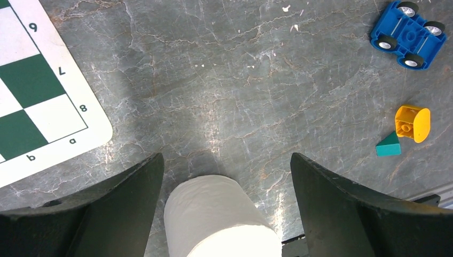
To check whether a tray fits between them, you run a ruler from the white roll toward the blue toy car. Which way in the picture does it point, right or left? right
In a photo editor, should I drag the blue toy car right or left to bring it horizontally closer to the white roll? left
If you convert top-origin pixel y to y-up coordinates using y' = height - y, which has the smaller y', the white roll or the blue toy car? the white roll
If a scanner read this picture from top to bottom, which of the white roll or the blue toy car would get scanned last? the white roll
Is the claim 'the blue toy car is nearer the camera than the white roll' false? yes
